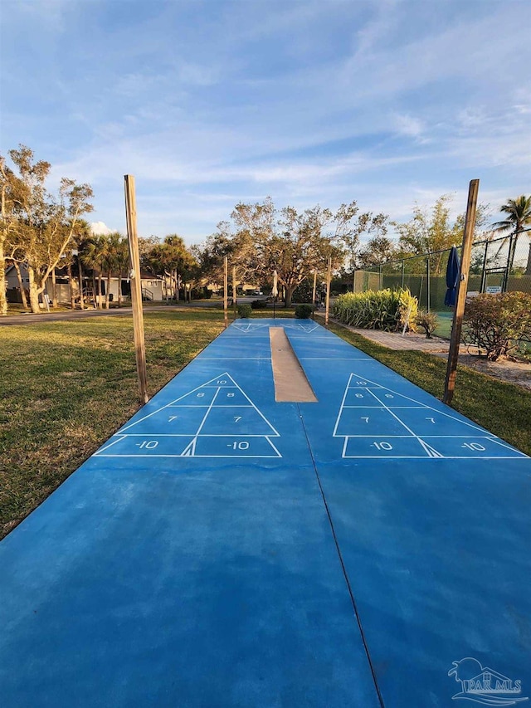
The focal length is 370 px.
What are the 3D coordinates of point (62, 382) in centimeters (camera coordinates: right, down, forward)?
(-354, 49, 649)

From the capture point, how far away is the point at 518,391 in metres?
6.17

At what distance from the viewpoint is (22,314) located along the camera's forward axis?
70.6ft

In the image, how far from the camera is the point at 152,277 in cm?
4575

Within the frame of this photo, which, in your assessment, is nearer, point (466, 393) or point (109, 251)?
point (466, 393)

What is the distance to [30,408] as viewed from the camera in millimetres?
5109

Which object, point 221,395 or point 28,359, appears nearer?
point 221,395

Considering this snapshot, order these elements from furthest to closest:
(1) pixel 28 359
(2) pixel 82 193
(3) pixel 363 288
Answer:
(2) pixel 82 193, (3) pixel 363 288, (1) pixel 28 359

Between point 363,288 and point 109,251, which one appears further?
point 109,251

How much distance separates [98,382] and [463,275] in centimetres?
612

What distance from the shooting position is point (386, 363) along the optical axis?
27.5 ft

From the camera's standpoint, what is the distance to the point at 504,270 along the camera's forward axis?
358 inches

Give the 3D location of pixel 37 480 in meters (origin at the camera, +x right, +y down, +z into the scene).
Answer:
(-1.98, 1.10, 3.23)

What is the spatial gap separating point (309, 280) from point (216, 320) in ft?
45.1

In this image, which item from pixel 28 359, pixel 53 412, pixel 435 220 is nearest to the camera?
pixel 53 412

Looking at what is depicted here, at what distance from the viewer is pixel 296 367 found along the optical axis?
791cm

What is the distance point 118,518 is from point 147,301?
39.5 metres

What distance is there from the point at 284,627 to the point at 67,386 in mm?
5601

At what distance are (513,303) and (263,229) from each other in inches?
791

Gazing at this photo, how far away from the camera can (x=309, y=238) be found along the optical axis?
2544cm

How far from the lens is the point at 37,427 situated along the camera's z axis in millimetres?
4422

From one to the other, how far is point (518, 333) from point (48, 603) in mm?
8829

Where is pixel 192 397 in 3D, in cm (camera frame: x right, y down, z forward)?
(-110, 65, 561)
